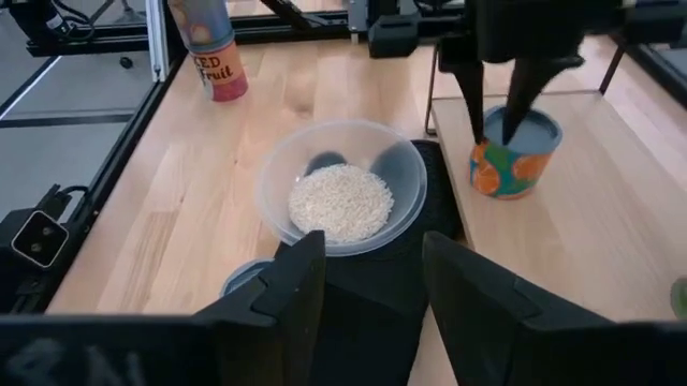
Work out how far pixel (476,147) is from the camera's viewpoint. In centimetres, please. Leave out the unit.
30.2
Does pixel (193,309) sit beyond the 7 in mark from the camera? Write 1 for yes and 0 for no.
1
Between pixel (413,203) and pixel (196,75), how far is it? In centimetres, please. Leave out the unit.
45.1
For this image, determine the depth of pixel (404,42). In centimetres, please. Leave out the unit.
23.3
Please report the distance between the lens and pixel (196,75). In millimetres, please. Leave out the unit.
569
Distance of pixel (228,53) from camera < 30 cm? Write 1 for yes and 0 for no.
0
